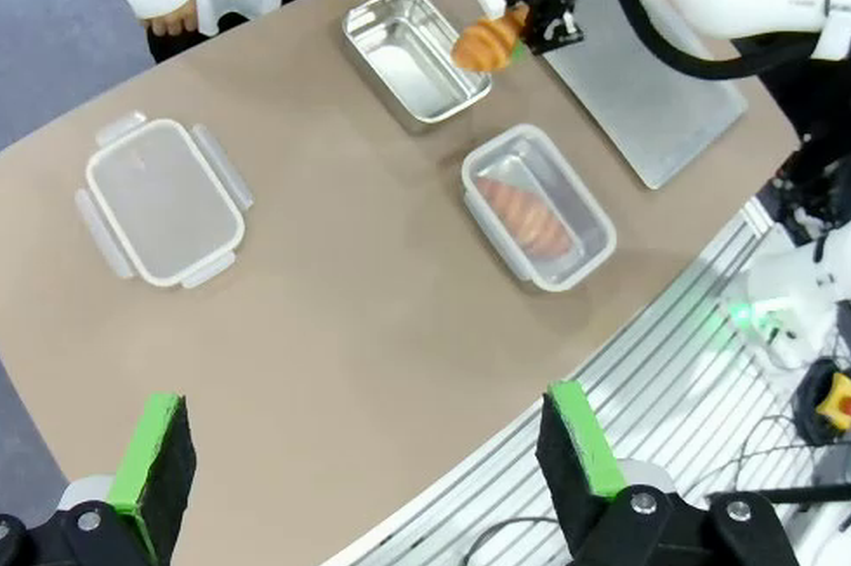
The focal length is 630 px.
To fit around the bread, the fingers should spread 57mm.
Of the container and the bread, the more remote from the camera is the container.
